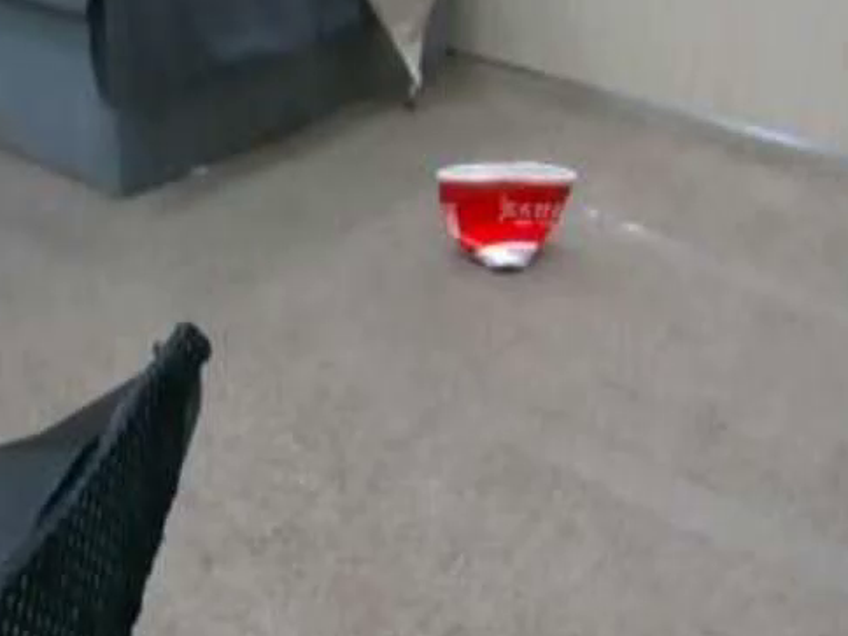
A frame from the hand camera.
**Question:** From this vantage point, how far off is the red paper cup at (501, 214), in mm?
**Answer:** Approximately 952 mm.

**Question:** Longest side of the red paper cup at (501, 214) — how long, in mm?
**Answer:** Approximately 130 mm.

